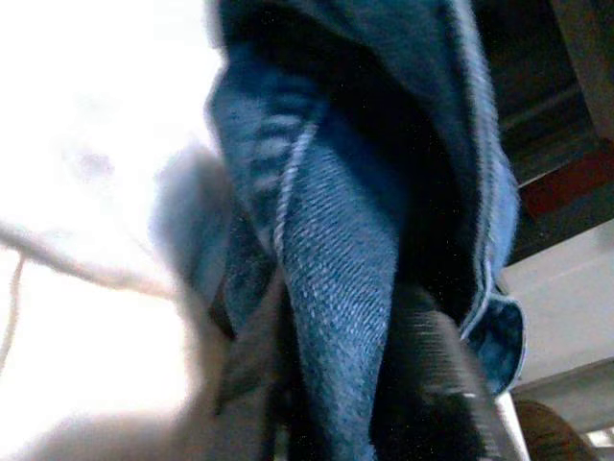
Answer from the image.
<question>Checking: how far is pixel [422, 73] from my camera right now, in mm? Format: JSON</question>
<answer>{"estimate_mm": 65}</answer>
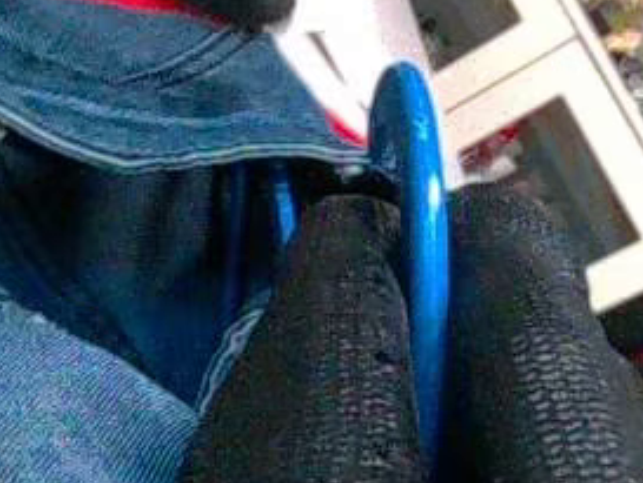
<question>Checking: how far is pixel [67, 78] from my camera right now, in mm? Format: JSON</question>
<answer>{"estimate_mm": 213}</answer>
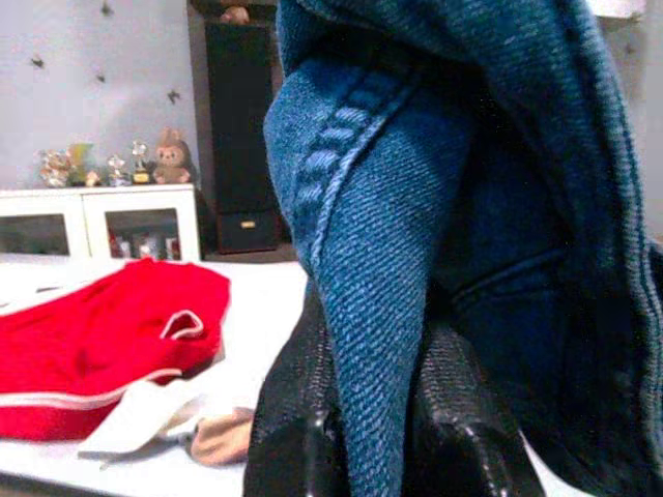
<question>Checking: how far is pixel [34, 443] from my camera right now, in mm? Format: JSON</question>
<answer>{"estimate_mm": 334}</answer>
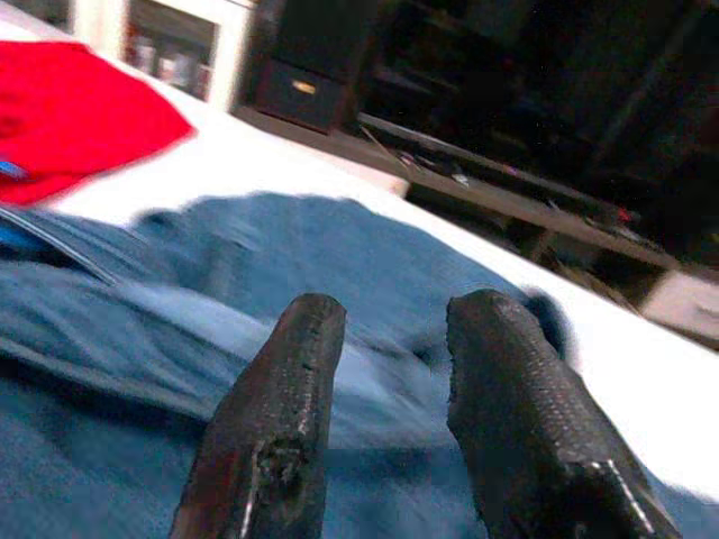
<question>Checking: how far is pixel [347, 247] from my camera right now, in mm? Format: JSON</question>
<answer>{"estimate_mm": 309}</answer>
